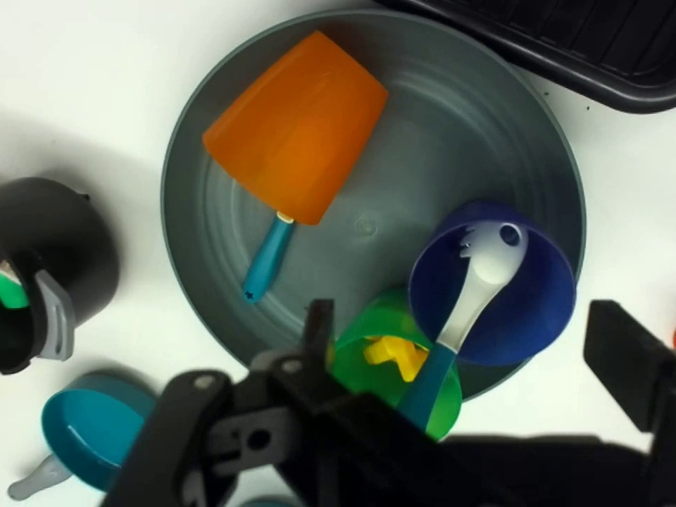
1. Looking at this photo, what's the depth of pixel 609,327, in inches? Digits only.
5.6
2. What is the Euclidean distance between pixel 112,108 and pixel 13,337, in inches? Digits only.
7.2
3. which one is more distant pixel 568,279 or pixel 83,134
pixel 83,134
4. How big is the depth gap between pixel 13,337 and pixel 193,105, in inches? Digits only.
3.2
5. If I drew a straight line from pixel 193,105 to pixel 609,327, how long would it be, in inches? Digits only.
9.9
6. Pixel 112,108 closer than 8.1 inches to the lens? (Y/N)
N.
